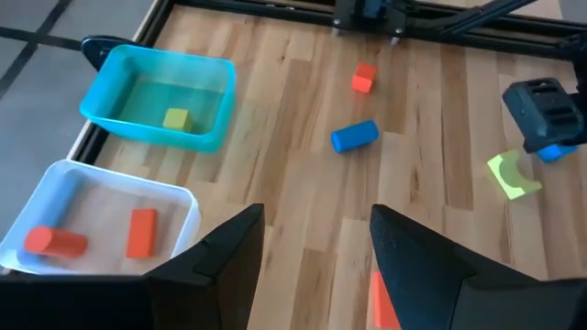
Prompt: After a vertical flip (top swapped with bottom), which half of the image would the red block at pixel (140, 232) be in, left or right?
Response: left

Prompt: To centre the red cylinder at pixel (55, 242) in the shot, which way should the camera pan, right or left?
Response: left

Prompt: Measuring in pixels up from the bottom edge of the photo, is the red cylinder at pixel (55, 242) at a greater height than the small red cube at pixel (365, 77)?
Response: no

Prompt: Which edge of the blue cylinder at pixel (354, 136), left or right as the camera sees it, should a person grab to hold it at the end nearest the gripper?
Response: left

